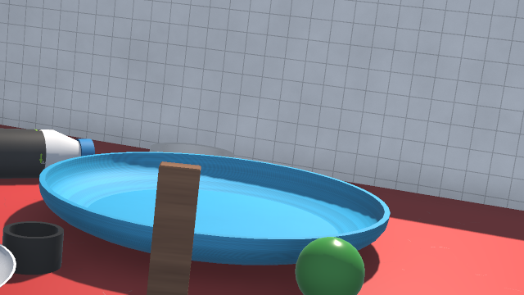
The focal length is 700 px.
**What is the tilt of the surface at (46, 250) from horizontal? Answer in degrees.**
About 90 degrees.

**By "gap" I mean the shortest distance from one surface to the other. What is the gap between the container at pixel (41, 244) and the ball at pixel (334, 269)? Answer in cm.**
About 14.8 cm.

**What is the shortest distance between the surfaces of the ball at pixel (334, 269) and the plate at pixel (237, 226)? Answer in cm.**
About 0.7 cm.

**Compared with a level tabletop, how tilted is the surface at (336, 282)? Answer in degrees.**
About 87 degrees.

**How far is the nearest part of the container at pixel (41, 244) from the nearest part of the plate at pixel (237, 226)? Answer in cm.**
About 1.4 cm.

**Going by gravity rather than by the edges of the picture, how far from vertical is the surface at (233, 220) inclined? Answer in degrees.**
About 90 degrees.

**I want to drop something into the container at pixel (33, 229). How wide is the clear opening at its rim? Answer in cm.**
About 3.0 cm.

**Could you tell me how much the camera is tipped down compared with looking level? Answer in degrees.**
About 9 degrees.

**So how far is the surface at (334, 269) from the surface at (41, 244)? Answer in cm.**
About 17.8 cm.

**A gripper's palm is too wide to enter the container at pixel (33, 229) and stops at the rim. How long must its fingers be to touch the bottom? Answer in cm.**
About 1.9 cm.

